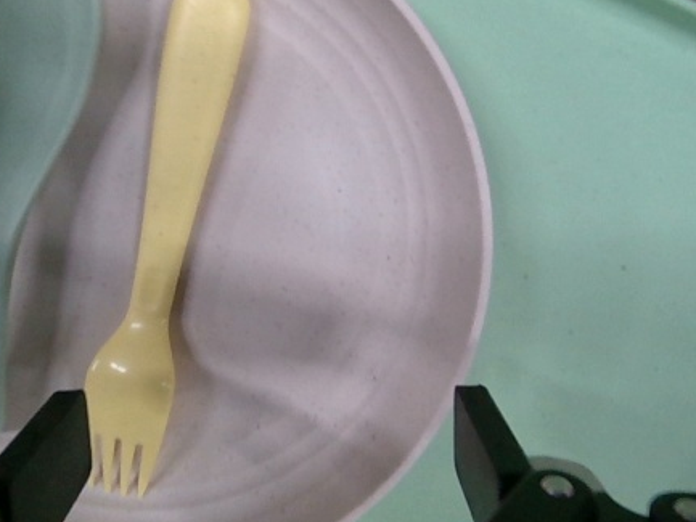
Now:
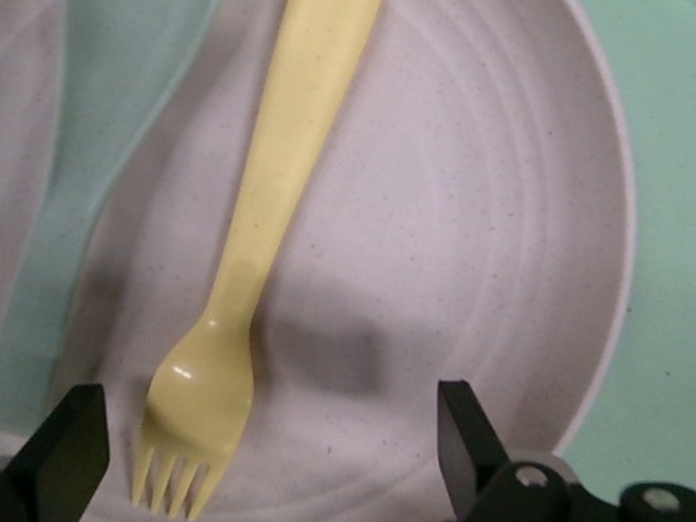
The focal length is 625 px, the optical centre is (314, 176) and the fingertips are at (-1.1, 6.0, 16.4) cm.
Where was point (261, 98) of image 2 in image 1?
[153, 121]
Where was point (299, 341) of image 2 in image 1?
[217, 331]
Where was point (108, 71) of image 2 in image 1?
[17, 114]
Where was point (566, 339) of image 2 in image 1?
[450, 310]
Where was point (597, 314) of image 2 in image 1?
[469, 286]
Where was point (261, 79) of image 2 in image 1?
[153, 103]
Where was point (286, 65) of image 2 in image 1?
[170, 90]
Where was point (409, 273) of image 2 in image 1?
[309, 262]
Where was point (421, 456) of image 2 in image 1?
[339, 426]
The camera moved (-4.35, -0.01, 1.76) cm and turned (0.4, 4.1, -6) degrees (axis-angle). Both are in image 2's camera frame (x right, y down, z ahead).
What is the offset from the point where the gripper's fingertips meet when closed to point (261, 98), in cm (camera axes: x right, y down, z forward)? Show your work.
In image 1: (153, 121)
Lens distortion: small
Corrected for the turn = (153, 121) rotated by (-0.4, -4.1, 6) degrees = (111, 105)
Disparity in x = 111 − 261 = -150 px
Pixels from centre = 111 − 314 = -203 px
Depth = (focal length × move right − pixels from centre × move ahead) / disparity = (625 × (-4.35) − (-203) × 1.76) / (-150) = (-2718.75 − (-357.28)) / (-150) = -2361.47 / (-150) = 15.7 cm
Right of the camera = (x − centre x) × depth / focal length = (261 − 314) × 15.7 / 625 = -1.3 cm
Down from the camera = (y − centre y) × depth / focal length = (98 − 176) × 15.7 / 625 = -2.0 cm
Offset = (right, down, depth) − fingertips = (-1.3, -2.0, 15.7) − (-1.1, 6.0, 16.4) = (-0.2, -8.0, -0.7) cm
Between the fingers? no
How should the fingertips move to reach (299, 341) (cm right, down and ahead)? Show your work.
In image 1: (217, 331)
Lens distortion: small
Corrected for the turn = (217, 331) rotated by (-0.4, -4.1, 6) degrees = (154, 324)
Disparity in x = 154 − 299 = -145 px
Pixels from centre = 154 − 314 = -160 px
Depth = (focal length × move right − pixels from centre × move ahead) / disparity = (625 × (-4.35) − (-160) × 1.76) / (-145) = (-2718.75 − (-281.6)) / (-145) = -2437.15 / (-145) = 16.8 cm
Right of the camera = (x − centre x) × depth / focal length = (299 − 314) × 16.8 / 625 = -0.4 cm
Down from the camera = (y − centre y) × depth / focal length = (341 − 176) × 16.8 / 625 = 4.4 cm
Offset = (right, down, depth) − fingertips = (-0.4, 4.4, 16.8) − (-1.1, 6.0, 16.4) = (0.7, -1.6, 0.4) cm
Between the fingers? maybe
